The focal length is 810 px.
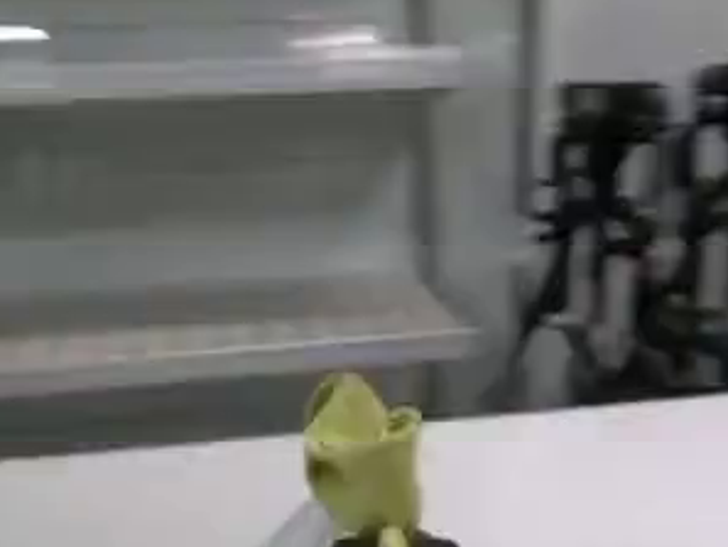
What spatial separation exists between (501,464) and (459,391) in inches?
30.48

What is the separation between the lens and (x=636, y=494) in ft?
1.749

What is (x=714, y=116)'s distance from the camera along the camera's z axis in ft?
4.567

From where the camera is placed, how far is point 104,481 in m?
0.569

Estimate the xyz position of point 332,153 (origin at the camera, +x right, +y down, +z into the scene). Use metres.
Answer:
(-0.056, -0.206, 1.439)

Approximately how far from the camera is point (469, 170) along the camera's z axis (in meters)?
1.185

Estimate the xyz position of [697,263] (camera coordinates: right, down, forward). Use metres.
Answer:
(0.540, -0.014, 1.330)

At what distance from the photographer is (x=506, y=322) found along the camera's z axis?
1.066 metres

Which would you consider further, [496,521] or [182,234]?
[182,234]

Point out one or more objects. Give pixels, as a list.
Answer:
- T-shirt (366, 455)

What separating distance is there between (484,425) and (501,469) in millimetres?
83

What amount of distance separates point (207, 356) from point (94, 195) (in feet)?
1.534

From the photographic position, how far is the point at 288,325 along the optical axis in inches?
47.53

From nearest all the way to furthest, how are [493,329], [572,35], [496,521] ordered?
[496,521] → [493,329] → [572,35]

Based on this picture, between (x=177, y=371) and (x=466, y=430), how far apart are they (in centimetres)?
52.8

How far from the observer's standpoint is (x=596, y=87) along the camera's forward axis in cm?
126.8

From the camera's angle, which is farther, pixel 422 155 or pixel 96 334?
pixel 422 155

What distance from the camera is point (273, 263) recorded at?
1456mm
